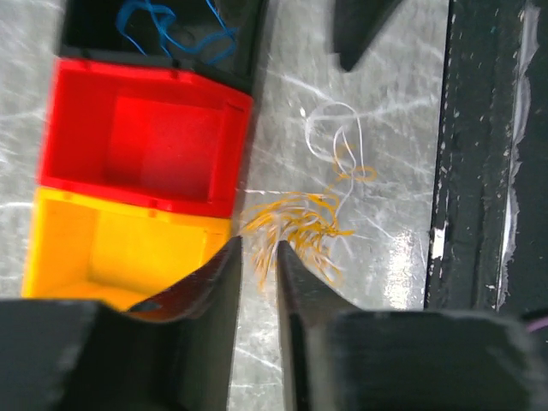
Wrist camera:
Should the end effector go left or right so it's aligned with the black bin located at (90,34)?
Answer: Left.
gripper to the yellow bin located at (115,253): go left or go right?
Answer: Left.
How far away along the pointing direction is the yellow bin located at (115,253) from the gripper fingertips? Round it.
Answer: 12 cm.
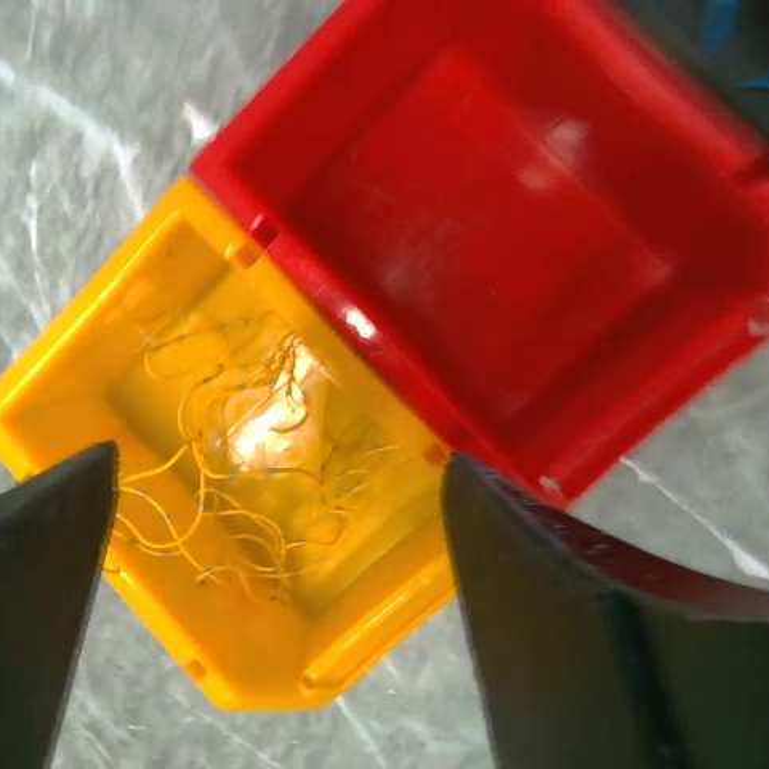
How far away along the pointing direction is the yellow bin located at (279,553) from the gripper fingertips? Round it.
Answer: 4 cm.
